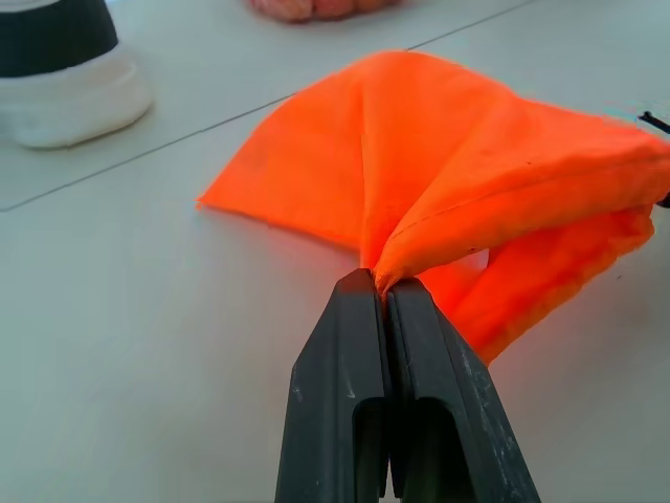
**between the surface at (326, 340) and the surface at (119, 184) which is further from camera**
Between the surface at (119, 184) and the surface at (326, 340), the one that lies farther from the camera is the surface at (119, 184).

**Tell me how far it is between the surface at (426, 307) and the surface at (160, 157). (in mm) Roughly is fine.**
The straight-line distance between the surface at (426, 307) and the surface at (160, 157) is 218mm.

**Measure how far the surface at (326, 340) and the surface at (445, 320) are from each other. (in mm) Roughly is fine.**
The surface at (326, 340) and the surface at (445, 320) are 21mm apart.

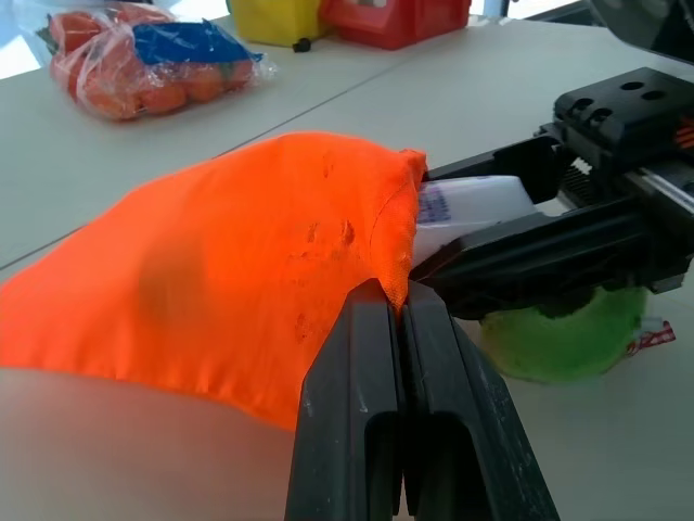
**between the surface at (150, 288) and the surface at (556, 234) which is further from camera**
Between the surface at (556, 234) and the surface at (150, 288), the one that lies farther from the camera is the surface at (150, 288).

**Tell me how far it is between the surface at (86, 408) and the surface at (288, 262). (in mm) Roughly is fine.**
The straight-line distance between the surface at (86, 408) and the surface at (288, 262) is 104mm.

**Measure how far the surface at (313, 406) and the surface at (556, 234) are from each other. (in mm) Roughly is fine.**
The surface at (313, 406) and the surface at (556, 234) are 90mm apart.

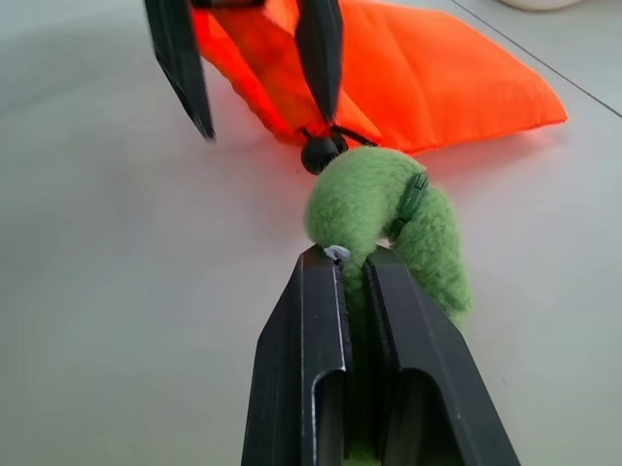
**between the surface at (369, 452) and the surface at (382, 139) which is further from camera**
Between the surface at (382, 139) and the surface at (369, 452), the one that lies farther from the camera is the surface at (382, 139).

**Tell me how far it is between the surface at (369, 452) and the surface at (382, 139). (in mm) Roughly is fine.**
The straight-line distance between the surface at (369, 452) and the surface at (382, 139) is 157mm.

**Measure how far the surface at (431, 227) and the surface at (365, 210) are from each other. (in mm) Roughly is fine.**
The surface at (431, 227) and the surface at (365, 210) are 20mm apart.

